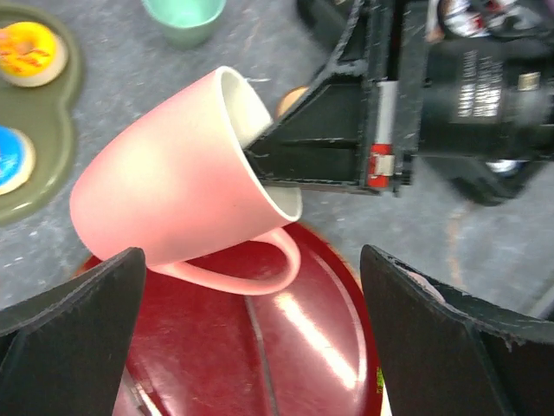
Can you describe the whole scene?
A pink mug is tipped on its side over a glossy dark red object, with a black mechanical gripper at its rim. To the left is a green tray holding a yellow round item and a blue one, and a small green cup sits near the top. The surface underneath is mottled grey, and two dark gripper fingers show at the bottom edge.

Say the depth of the plate at pixel (299, 347). (Unit: m)
0.353 m

Give the 3D distance separating point (27, 307) and the spot at pixel (178, 191). (Unit: m)
0.081 m

I want to know how far point (260, 51) is from the camera. (Unit: m)
0.444 m

Distance from point (27, 155) to the plate at pixel (299, 347)? (Unit: m)
0.317 m

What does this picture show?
A black robot gripper holds a tilted pink mug by its rim above a shiny dark red surface.

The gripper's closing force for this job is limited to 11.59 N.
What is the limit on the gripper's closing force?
11.59 N

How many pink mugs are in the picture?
One

